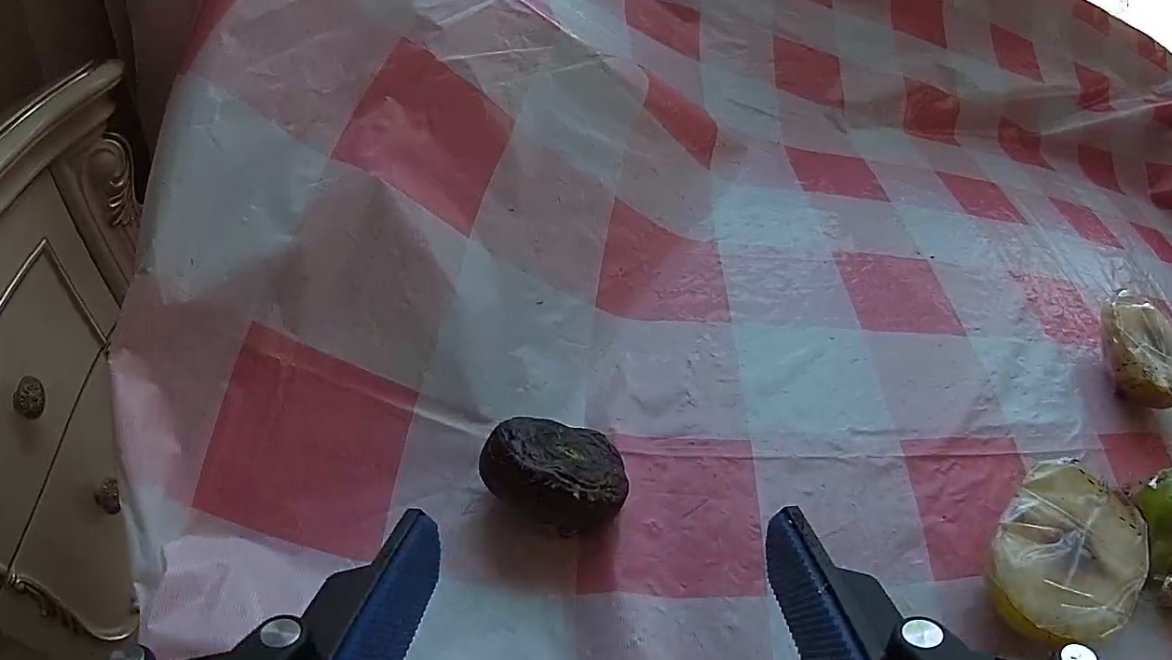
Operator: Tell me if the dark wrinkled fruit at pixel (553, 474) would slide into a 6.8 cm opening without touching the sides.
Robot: yes
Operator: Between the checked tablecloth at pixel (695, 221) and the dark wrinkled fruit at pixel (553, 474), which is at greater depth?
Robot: the checked tablecloth
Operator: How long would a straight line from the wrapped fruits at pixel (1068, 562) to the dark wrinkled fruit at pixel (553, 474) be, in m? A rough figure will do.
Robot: about 0.16 m
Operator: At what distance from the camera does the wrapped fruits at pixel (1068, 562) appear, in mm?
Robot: about 123 mm
